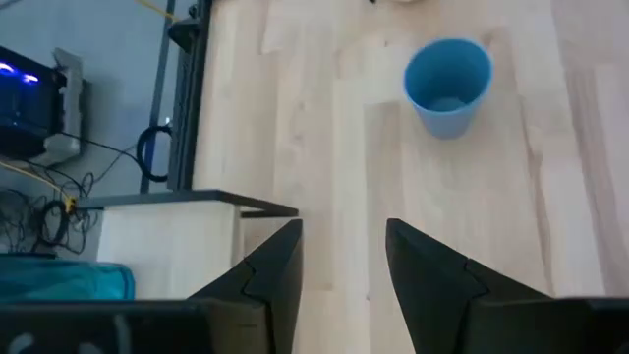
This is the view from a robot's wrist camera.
How far ahead, along the approach direction, is the smooth blue cup from the gripper fingers?
(1) 18.1 inches
(2) 11.0 inches
2
Is the smooth blue cup to the gripper's left or to its right?
(1) left
(2) right
2
Measure how far the smooth blue cup sits above or below the gripper's centerline in the wrist view.
(1) up 1.8 inches
(2) down 1.8 inches
1
